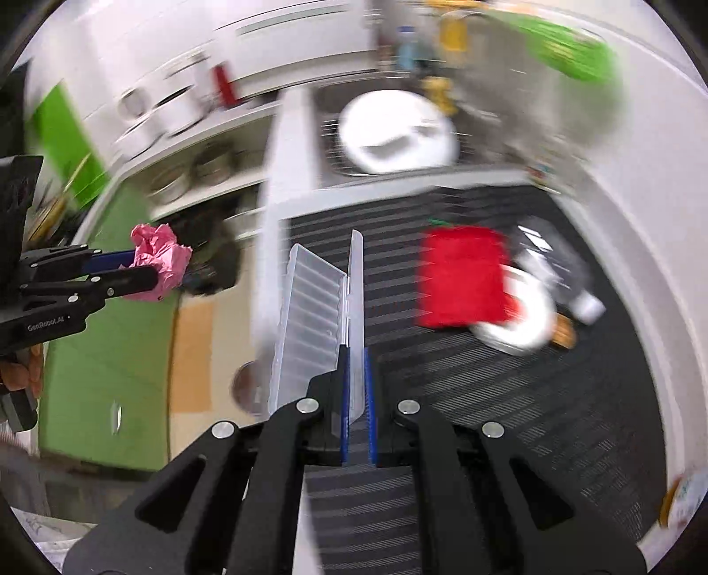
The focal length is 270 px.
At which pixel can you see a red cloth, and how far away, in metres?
[463,276], 0.270 metres

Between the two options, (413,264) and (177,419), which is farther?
(177,419)

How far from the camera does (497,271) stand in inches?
10.26

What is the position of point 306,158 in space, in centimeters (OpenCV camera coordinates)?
(-9.0, -24.2, 46.8)

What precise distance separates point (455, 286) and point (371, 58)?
1.002m

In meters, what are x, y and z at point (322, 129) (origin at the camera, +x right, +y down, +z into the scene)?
(-0.073, -0.361, 0.548)

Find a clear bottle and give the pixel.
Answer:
[557, 270]

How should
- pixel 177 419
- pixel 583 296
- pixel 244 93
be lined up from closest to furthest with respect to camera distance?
pixel 583 296
pixel 244 93
pixel 177 419

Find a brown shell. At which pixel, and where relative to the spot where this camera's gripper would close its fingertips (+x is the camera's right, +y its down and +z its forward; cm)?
[564,333], offset (22.7, 1.4, 10.0)

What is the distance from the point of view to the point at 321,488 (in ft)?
0.635

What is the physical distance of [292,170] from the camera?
45.1 cm

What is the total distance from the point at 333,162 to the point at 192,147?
122.7 centimetres

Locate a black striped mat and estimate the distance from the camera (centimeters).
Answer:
[508, 419], 20.3 centimeters

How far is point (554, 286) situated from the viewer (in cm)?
23.9

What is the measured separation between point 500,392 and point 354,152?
1.448ft

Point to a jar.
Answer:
(682, 500)

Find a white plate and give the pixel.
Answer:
(522, 327)

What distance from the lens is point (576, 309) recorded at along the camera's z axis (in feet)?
0.725

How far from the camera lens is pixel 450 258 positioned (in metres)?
0.285

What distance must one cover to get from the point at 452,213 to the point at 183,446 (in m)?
1.383

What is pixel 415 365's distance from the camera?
0.813 ft

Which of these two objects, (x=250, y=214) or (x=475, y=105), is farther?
(x=250, y=214)

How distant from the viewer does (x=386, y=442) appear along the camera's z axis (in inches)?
2.63
